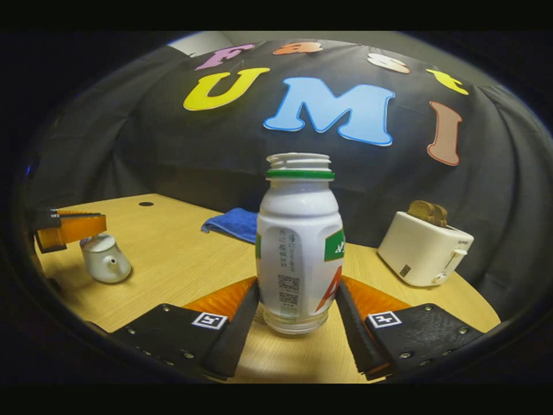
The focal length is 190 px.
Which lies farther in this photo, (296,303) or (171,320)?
(296,303)

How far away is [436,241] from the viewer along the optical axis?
226 millimetres

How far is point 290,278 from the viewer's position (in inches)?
4.01

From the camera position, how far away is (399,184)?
43.7 centimetres

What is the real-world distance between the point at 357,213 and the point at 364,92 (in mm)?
414

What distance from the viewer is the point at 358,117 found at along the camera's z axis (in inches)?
17.19

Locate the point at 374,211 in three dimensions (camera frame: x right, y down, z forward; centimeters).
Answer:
(26.9, 0.8, 47.3)

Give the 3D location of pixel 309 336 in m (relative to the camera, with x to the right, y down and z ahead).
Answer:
(0.031, 0.145, 0.145)

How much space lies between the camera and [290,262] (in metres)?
0.100

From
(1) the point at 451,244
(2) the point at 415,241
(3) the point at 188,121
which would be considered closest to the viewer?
(1) the point at 451,244

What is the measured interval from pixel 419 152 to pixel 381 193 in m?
0.189

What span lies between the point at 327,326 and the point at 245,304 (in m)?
0.128

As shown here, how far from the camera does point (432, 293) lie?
233 millimetres

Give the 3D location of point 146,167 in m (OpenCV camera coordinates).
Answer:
(-0.603, -0.226, 0.706)

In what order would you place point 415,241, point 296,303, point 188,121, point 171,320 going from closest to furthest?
1. point 171,320
2. point 296,303
3. point 415,241
4. point 188,121

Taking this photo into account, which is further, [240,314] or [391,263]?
[391,263]

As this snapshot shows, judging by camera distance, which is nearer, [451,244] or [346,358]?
[346,358]

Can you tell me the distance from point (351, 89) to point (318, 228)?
56.0 cm

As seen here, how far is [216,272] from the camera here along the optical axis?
0.244 m

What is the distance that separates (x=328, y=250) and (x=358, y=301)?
41 mm

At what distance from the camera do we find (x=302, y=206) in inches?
3.78

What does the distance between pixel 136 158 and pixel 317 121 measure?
32.62 inches

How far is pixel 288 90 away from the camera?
0.481 m
